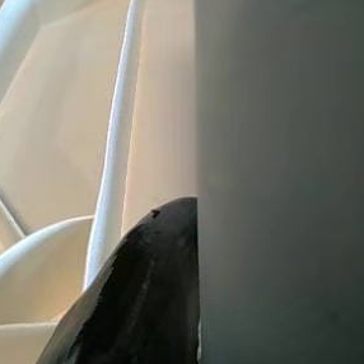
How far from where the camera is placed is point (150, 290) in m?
0.07

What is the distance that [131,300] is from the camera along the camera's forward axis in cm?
6.6

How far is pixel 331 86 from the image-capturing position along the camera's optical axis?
47 millimetres

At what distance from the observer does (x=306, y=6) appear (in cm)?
7.4

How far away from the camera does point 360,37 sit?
0.04 metres

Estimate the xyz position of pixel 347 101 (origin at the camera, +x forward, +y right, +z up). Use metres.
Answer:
(0.047, 0.016, 0.008)

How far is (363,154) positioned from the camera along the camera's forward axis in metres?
0.05

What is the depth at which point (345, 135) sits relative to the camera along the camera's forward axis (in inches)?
1.97

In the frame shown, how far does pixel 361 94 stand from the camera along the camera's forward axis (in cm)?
4.6

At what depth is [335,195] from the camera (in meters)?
0.06
